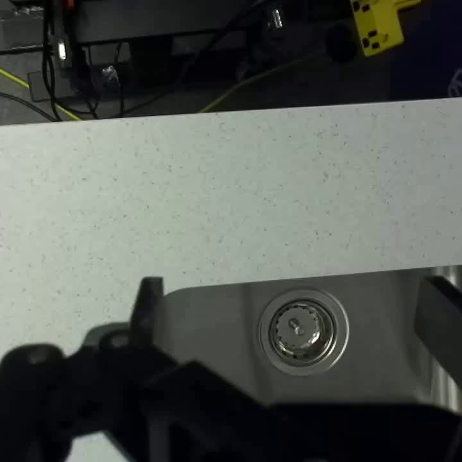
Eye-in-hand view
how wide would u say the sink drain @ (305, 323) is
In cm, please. 11 cm
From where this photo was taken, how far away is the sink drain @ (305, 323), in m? 0.61 m
